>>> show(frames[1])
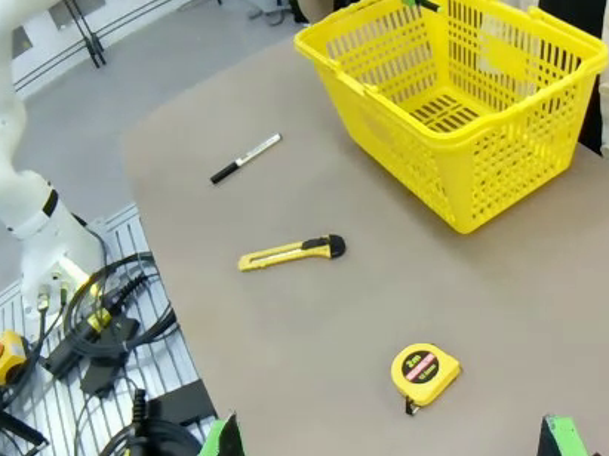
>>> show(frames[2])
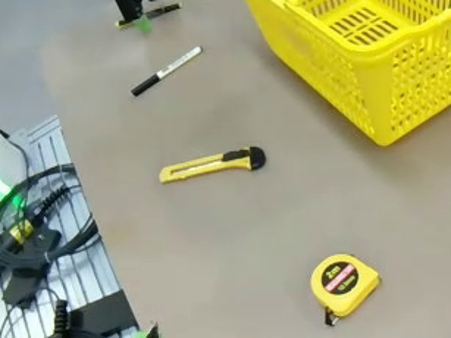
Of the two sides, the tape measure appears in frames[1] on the right.
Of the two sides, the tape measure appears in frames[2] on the right.
